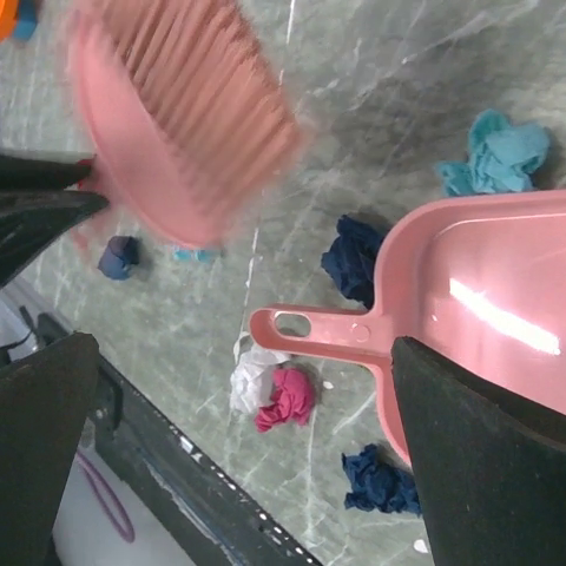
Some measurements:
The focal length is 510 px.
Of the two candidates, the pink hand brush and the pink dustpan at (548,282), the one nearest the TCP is the pink hand brush.
